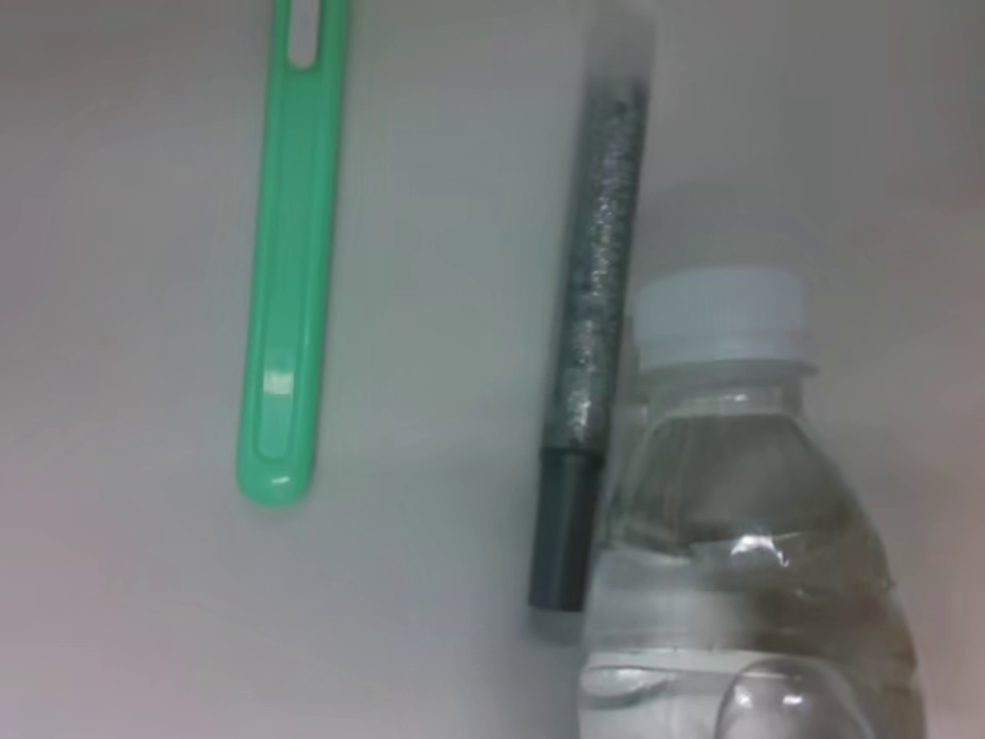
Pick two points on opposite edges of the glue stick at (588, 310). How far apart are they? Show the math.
Actual size ≈ 1.4 cm
Edge pixels: (560, 307), (624, 315)
Size in pixels = √((624 − 560)² + (315 − 307)²) = 64 px
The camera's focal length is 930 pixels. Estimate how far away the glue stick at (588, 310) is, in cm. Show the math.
Distance from the camera = focal length × actual size ÷ size in pixels = 930 × 1.4 ÷ 64 = 20.3 cm
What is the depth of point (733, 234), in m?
0.21
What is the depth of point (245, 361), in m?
0.20
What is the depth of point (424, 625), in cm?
19.7
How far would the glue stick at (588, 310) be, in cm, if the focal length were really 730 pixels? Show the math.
Distance from the camera = focal length × actual size ÷ size in pixels = 730 × 1.4 ÷ 64 = 16.0 cm
